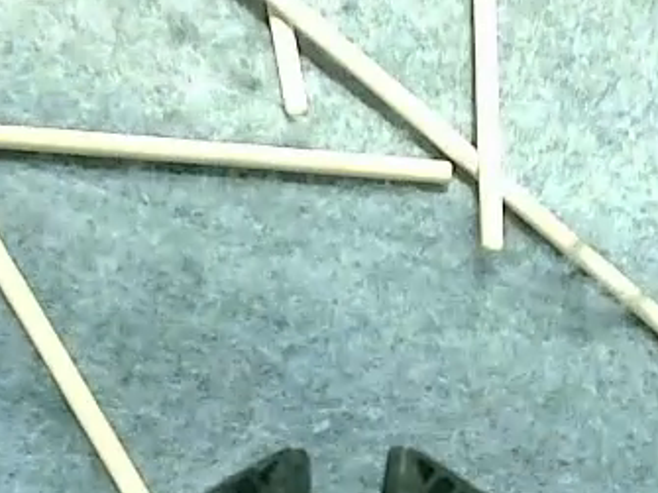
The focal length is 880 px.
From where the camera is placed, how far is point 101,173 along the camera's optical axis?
0.230 meters

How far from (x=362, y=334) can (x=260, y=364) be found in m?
0.027

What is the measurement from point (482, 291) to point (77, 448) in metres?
0.110

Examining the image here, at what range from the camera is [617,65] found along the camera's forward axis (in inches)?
9.54

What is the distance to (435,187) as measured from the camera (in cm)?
23.4

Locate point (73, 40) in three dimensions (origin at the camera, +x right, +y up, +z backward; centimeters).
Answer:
(-6.4, 5.2, -23.3)

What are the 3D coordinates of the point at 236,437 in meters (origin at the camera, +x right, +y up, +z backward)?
(-0.023, -0.048, -0.222)

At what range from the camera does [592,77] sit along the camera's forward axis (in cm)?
24.1

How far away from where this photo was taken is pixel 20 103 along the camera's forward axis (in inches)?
9.07

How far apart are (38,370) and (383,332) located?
0.283 feet

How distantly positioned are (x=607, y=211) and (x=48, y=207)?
14.5 centimetres

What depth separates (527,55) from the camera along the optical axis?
0.241 meters

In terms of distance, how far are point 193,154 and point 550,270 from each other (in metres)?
0.098

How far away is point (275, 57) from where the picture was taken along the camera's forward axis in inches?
9.30

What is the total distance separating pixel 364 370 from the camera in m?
0.225

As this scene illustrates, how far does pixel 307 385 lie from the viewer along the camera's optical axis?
0.224 metres

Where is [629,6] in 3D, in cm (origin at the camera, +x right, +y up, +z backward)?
(8.2, 6.5, -24.5)

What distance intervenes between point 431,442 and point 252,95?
0.101 metres
